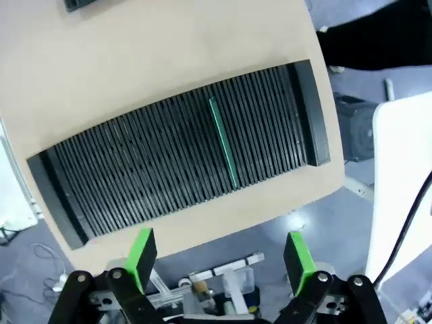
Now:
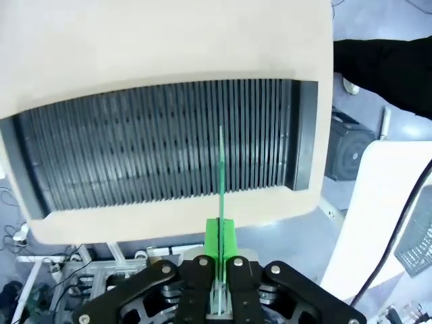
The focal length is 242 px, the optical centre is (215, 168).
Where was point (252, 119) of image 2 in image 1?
[261, 108]
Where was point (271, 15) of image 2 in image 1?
[253, 13]
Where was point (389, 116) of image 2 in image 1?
[391, 87]
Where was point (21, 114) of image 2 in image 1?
[47, 150]
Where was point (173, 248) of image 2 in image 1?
[215, 269]
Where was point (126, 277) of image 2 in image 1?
[173, 307]
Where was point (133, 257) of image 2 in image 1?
[177, 286]
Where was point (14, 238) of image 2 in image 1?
[54, 289]
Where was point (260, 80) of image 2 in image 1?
[258, 72]
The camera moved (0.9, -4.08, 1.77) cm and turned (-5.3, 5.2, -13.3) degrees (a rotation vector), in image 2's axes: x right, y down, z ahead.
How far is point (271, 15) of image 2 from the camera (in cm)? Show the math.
Match in image 1: (253, 13)
Lens distortion: too large to triangulate
Depth ≈ 30.5 cm
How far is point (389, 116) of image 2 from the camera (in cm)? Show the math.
Match in image 1: (391, 87)
Lens distortion: too large to triangulate
Depth ≈ 140.0 cm
